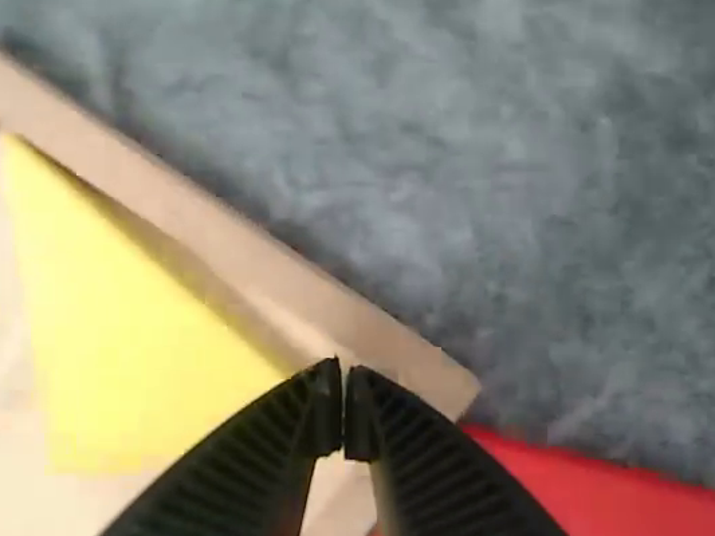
Along the camera's viewing axis, the yellow triangle at (122, 350) is 5.0 inches out.
The distance between the camera and the surface at (604, 332) comes out to 5.5 inches.
The distance separating the surface at (613, 429) and the surface at (604, 332) is roughly 1.0 inches.
The surface at (99, 432) is at a depth of 5.2 inches.
The picture puts the surface at (287, 267) at a depth of 4.9 inches.
For the surface at (659, 417) versus the surface at (525, 14), closer to the camera is the surface at (525, 14).
The picture puts the surface at (451, 303) at a depth of 5.3 inches.
